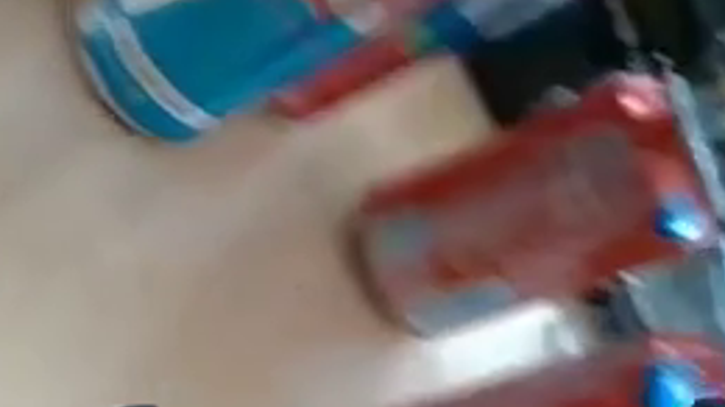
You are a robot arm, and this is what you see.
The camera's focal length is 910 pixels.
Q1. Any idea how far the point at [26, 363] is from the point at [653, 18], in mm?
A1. Straight line: 178 mm.

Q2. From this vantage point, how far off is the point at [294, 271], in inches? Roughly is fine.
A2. Close to 12 in.

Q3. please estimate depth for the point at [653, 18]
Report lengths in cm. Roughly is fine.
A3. About 25 cm.

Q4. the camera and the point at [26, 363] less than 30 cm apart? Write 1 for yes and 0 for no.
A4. 1

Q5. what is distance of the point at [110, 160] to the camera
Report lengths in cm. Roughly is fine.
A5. Maybe 24 cm.

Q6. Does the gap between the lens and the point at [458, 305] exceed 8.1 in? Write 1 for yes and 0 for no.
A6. 1

